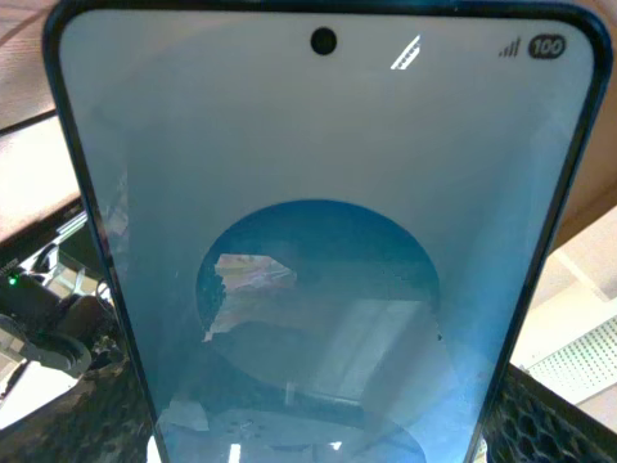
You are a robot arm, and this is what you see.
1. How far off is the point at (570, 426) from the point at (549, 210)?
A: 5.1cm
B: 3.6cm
B
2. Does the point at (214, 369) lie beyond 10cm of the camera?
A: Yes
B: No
B
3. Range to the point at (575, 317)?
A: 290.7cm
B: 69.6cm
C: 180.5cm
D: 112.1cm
A
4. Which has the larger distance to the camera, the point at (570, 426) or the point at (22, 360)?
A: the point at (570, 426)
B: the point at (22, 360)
B
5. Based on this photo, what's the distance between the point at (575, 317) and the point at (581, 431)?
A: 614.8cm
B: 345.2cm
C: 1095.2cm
B
